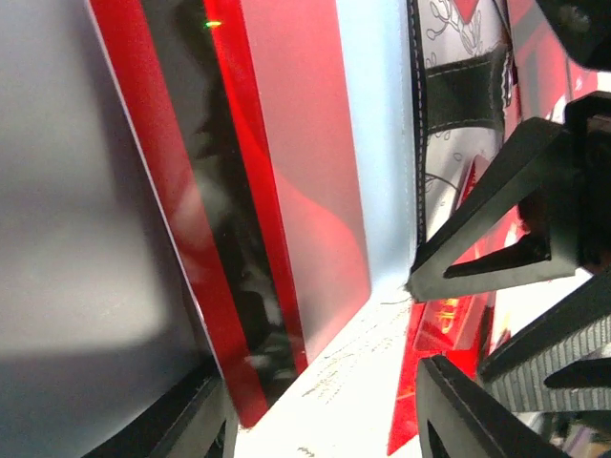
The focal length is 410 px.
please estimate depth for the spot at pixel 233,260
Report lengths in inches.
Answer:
roughly 3.6 inches
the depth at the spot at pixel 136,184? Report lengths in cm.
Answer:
roughly 7.9 centimetres
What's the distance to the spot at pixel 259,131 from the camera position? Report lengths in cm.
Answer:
roughly 8.9 centimetres
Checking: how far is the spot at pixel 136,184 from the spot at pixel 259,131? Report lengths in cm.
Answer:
roughly 2.7 centimetres
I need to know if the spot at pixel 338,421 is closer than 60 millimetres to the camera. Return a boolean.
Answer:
false
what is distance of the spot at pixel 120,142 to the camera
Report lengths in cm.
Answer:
roughly 7.5 centimetres
